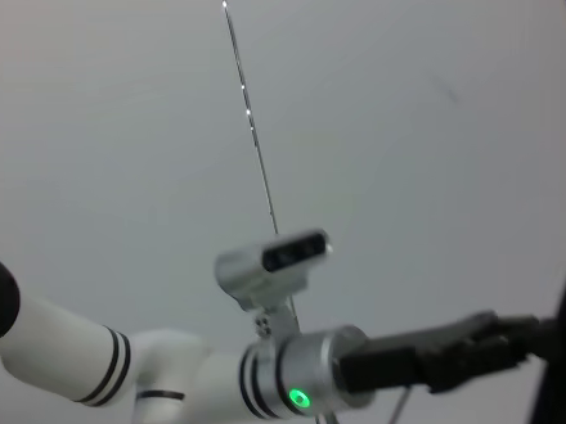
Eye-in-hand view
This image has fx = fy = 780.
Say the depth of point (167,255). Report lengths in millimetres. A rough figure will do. 884mm.
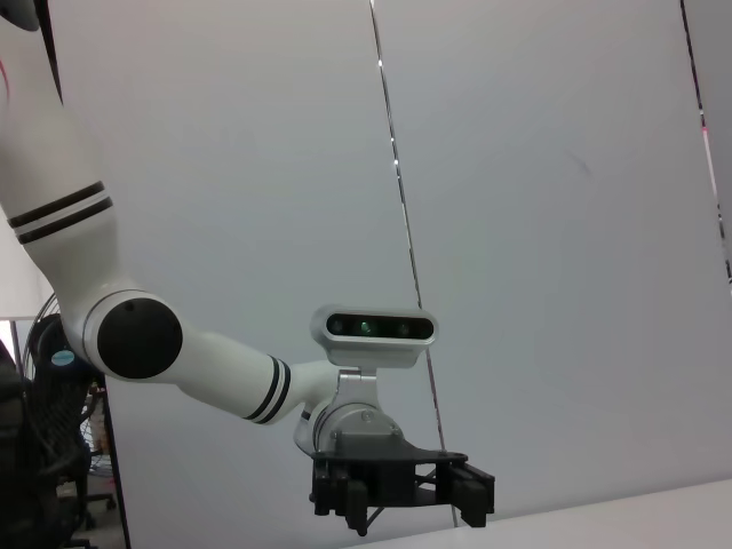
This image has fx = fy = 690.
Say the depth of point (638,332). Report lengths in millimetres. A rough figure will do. 927mm.
